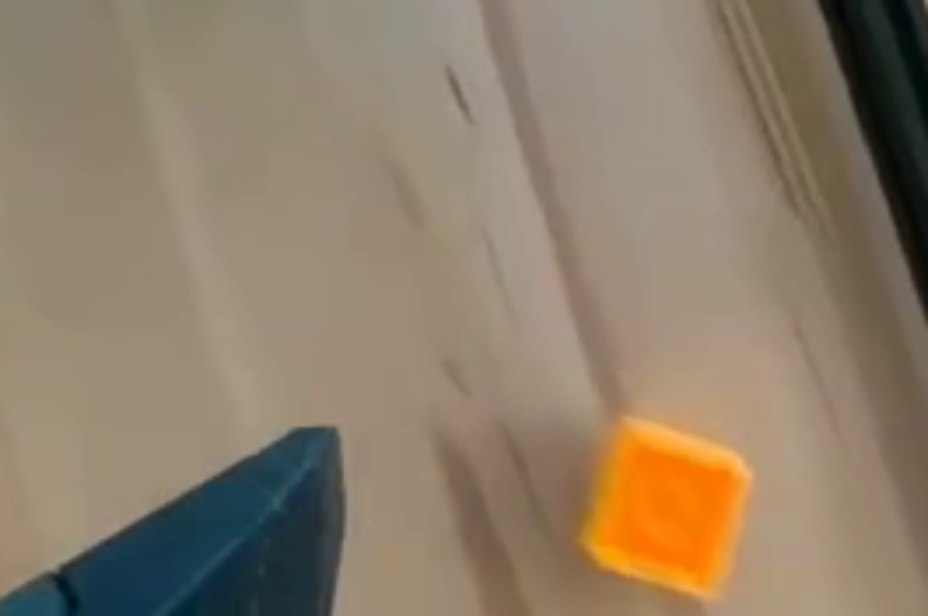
I need the width of the small orange block at column 674, row 481. Give it in mm. No need to be exact.
Answer: 36
